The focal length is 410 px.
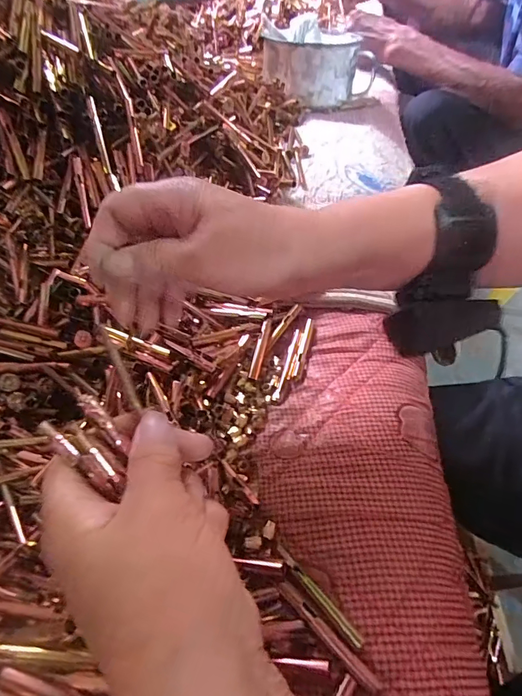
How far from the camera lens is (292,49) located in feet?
1.87

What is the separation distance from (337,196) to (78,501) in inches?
15.44

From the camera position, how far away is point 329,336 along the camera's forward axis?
0.33m

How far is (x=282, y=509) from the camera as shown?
0.24 metres

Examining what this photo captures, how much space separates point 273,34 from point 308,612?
0.73 m

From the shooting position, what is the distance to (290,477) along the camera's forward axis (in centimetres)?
25.4

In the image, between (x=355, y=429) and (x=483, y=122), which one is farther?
(x=483, y=122)

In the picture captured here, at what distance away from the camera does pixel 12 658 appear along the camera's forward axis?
7.20 inches

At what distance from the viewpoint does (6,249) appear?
337 millimetres

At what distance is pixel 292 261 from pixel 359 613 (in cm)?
17.7

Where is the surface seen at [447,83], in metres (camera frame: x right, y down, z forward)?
(0.306, -0.434, 0.676)

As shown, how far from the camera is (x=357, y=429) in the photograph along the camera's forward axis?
27.0 cm

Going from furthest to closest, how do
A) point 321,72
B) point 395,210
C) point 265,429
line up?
point 321,72
point 265,429
point 395,210

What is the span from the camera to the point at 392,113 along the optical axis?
0.65 m

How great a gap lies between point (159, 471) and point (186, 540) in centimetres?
3.1

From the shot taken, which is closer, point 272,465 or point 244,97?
point 272,465

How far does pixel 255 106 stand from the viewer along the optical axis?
491mm

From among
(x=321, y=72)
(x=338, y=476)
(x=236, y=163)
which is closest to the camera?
(x=338, y=476)

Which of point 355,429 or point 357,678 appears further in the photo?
point 355,429

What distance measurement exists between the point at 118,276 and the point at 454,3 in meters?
1.10

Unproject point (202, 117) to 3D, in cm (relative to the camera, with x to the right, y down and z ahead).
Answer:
(-5.9, -23.5, 42.0)

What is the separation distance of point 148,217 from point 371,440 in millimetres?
187

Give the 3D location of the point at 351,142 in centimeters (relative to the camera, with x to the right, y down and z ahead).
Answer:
(11.2, -25.5, 51.2)
